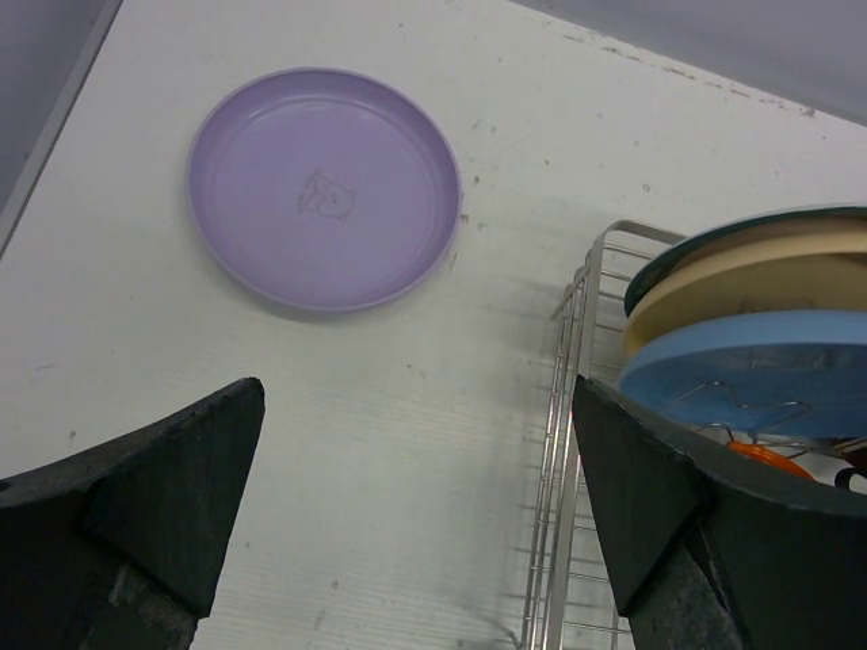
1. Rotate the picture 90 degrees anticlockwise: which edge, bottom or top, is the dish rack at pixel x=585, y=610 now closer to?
top
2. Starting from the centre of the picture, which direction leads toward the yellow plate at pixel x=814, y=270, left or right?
right
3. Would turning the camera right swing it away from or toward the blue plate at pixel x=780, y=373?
toward
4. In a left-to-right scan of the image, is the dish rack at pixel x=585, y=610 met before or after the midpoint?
after
